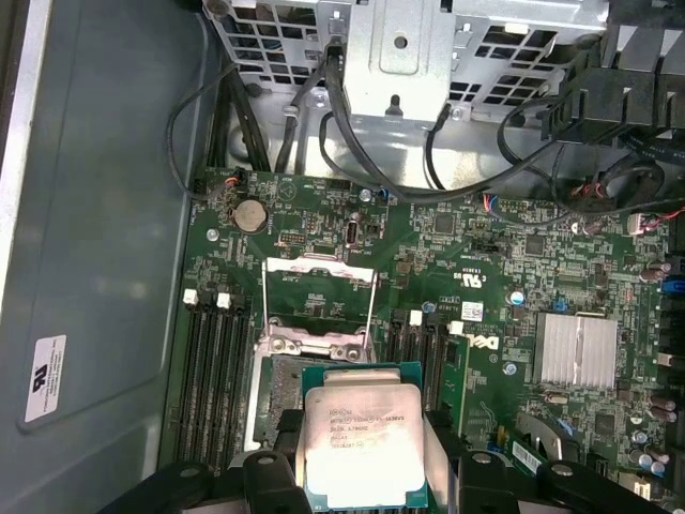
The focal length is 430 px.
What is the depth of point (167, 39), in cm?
22.3
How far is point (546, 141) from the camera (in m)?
0.29
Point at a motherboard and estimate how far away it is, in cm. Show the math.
Position in the image: (529, 326)
Endpoints: (178, 316), (656, 353)
Size in pixels = √((656 − 178)² + (353 − 316)²) = 479 px
Actual size ≈ 29.9 cm
Distance = focal length × actual size ÷ size in pixels = 430 × 29.9 ÷ 479 = 26.8 cm
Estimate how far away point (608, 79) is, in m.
0.20
